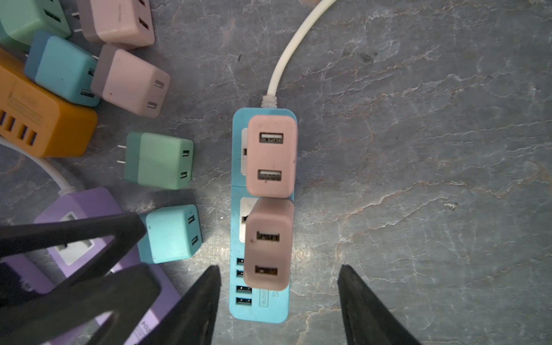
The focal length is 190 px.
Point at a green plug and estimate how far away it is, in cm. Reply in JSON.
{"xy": [159, 156], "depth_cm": 15.7}
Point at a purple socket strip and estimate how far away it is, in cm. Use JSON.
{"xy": [93, 203], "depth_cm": 17.2}
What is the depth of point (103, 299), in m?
0.068
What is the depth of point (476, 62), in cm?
15.8
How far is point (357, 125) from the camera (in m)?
0.168
